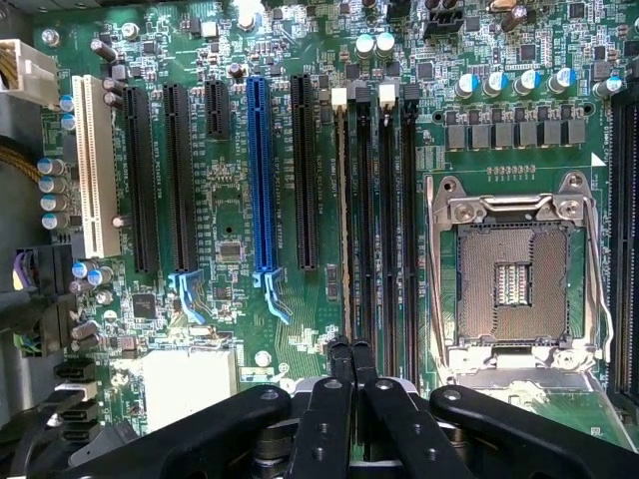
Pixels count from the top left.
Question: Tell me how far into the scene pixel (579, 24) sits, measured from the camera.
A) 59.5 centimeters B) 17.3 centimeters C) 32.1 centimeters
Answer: B

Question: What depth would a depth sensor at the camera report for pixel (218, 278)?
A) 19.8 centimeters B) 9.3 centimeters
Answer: A

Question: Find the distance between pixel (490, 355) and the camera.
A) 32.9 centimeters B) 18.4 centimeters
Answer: B

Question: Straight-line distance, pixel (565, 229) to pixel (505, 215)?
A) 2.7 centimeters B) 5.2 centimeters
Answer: A

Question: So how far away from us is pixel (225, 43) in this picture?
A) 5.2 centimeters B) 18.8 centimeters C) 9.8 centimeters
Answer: B

